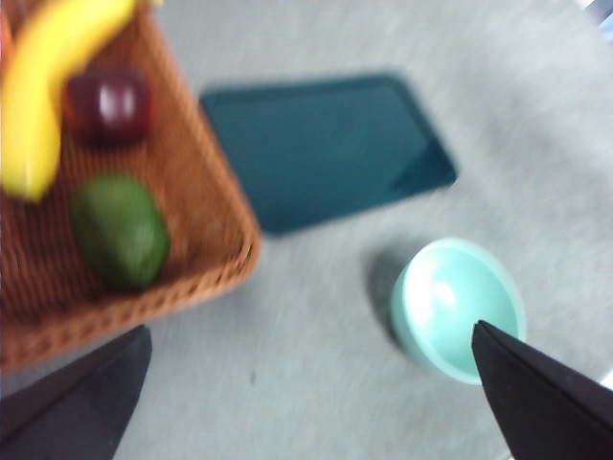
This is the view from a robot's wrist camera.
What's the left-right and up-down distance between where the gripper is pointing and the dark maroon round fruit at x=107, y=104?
0.144 m to the left, 0.046 m up
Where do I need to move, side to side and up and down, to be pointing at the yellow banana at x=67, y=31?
0.181 m to the left, 0.096 m up
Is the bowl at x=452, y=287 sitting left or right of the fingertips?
right
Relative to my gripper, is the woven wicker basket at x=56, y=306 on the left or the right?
left
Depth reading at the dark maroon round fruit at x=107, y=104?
0.303 m
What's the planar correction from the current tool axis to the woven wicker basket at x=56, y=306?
0.173 m to the left, 0.079 m down
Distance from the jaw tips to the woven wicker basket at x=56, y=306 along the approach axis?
0.151 m
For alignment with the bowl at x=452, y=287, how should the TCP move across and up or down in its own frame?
0.136 m to the right, 0.132 m down
